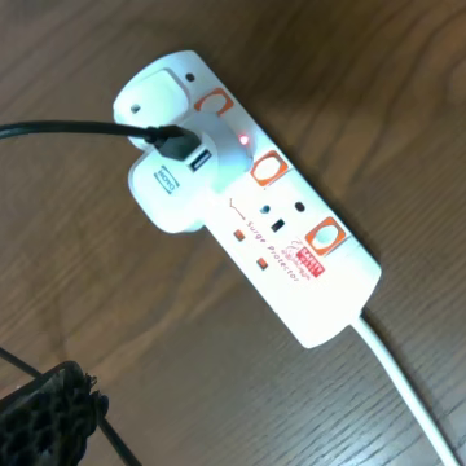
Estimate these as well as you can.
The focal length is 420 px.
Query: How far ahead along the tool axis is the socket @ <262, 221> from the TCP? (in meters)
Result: 0.166 m.
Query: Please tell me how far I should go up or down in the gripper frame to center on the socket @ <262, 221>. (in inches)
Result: Down: 1.2 in.
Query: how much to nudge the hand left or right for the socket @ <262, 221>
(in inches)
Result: Left: 0.6 in.
